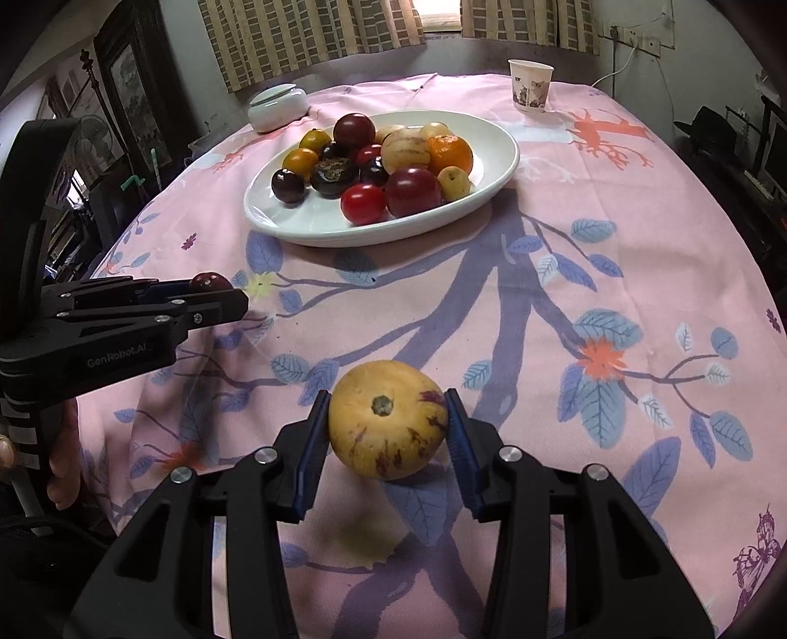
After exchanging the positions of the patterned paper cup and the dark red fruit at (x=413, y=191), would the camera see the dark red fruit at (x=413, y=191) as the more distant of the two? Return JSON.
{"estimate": "yes"}
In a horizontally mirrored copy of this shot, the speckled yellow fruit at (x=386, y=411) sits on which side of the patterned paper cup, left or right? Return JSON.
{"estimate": "right"}
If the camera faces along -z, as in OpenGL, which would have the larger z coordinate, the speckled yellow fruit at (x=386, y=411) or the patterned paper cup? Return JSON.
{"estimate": "the speckled yellow fruit"}
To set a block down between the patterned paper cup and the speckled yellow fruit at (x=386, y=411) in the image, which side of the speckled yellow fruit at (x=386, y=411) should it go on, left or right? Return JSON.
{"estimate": "right"}
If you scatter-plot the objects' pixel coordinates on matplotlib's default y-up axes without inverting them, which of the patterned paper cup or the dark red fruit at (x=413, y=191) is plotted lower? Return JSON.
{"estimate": "the patterned paper cup"}
